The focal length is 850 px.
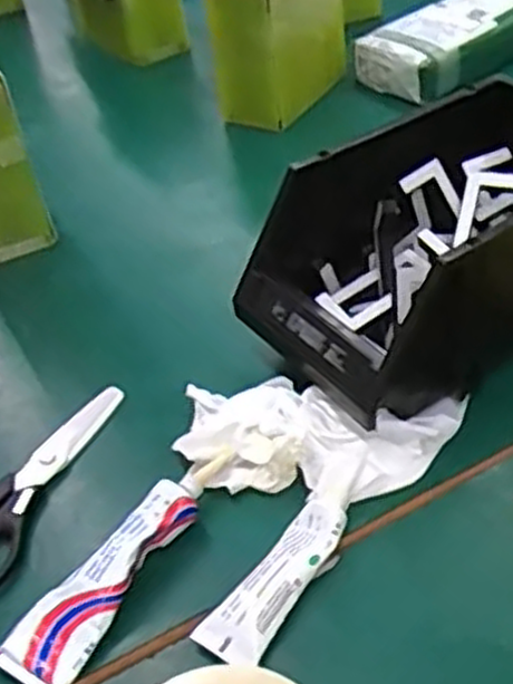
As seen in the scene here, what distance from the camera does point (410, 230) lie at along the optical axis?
0.639 meters

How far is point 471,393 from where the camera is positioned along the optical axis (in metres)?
0.559

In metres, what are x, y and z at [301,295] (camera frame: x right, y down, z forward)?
(0.033, -0.033, 0.621)

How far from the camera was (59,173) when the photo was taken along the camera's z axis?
2.687 ft

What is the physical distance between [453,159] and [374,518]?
0.945 ft

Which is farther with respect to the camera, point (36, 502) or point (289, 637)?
point (36, 502)

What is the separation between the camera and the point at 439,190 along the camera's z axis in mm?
634

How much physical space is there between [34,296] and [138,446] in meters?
0.193

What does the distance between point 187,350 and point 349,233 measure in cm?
14.8

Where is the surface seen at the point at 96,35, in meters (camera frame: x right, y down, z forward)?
(-0.179, -0.343, 1.036)

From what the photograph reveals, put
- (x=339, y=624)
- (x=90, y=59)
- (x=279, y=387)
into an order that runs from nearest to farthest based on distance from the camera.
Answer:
1. (x=339, y=624)
2. (x=279, y=387)
3. (x=90, y=59)

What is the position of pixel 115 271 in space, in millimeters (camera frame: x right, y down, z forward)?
(-115, -56, 721)

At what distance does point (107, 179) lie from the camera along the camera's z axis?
81.7cm

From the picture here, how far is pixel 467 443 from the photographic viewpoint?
0.532 meters

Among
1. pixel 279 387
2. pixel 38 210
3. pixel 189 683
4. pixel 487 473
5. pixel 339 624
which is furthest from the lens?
pixel 38 210

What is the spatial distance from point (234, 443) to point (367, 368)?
0.309 feet

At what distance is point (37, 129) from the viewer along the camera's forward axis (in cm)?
86.1

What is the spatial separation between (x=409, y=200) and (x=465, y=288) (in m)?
0.137

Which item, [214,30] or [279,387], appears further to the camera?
[214,30]

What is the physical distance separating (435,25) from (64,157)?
0.405m

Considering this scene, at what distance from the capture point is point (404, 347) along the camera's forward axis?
0.500 meters

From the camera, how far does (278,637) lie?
0.442m

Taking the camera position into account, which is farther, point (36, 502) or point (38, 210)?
point (38, 210)
